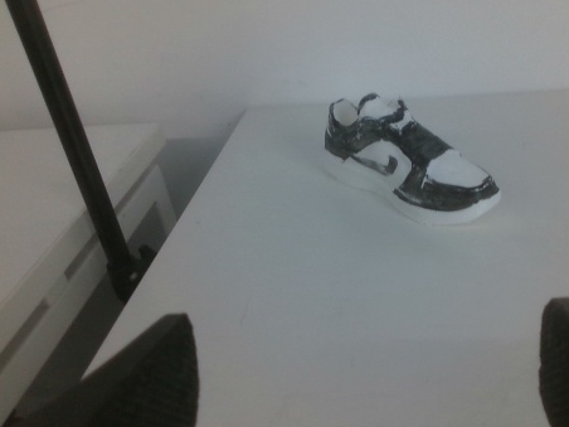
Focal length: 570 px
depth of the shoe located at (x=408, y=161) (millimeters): 423
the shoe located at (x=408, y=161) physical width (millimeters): 63
